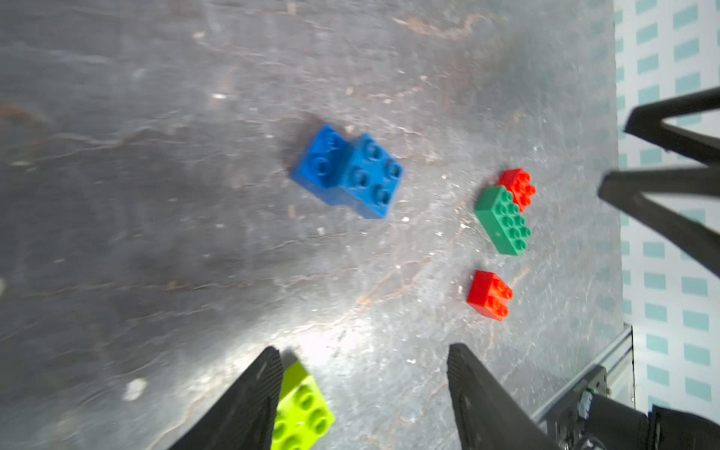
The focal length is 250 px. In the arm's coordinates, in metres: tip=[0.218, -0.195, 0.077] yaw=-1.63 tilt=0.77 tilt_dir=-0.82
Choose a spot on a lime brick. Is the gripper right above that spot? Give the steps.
Lime brick: at (302, 409)
Spot straight below the gripper: (300, 316)
Offset right in the image ≈ -0.007 m
Offset up in the image ≈ -0.037 m
Image right, in the arm's axes = (cos(yaw), sin(yaw)) = (cos(-1.63), sin(-1.63)) = (-0.059, -0.998)
Image up, in the arm's axes = (-sin(yaw), cos(yaw)) = (0.998, -0.059)
Move = offset right * image right + offset up * image up = -0.007 * (-0.059, -0.998) + (-0.037) * (0.998, -0.059) = (-0.037, 0.009) m
Target = tip + move = (0.218, -0.195) + (-0.037, 0.009) = (0.181, -0.186) m
Distance to move = sqrt((-0.037)^2 + 0.009^2) = 0.038 m
Lined up (within 0.02 m)? 0.038 >= 0.02, so no
